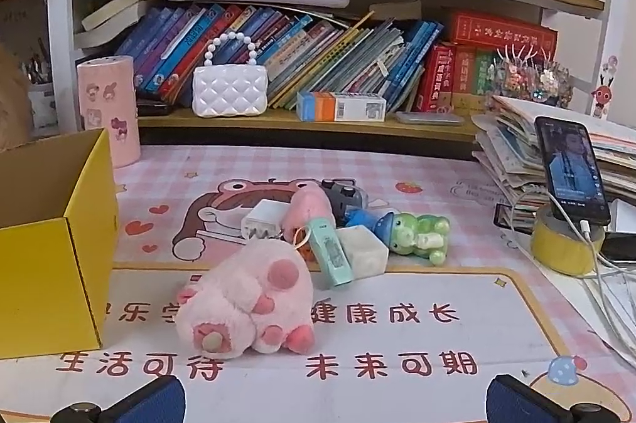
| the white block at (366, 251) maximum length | 6 centimetres. |
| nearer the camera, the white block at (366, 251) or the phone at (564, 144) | The white block. |
